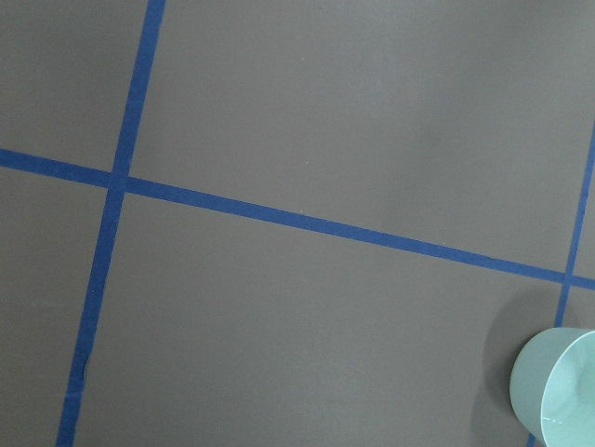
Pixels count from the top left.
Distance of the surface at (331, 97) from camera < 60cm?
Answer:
yep
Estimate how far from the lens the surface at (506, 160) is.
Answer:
37.0cm
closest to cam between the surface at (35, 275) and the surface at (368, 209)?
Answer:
the surface at (35, 275)
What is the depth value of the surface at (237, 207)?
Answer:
29.6cm
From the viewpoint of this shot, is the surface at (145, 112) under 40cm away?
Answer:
yep
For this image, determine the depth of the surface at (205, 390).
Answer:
29.9cm
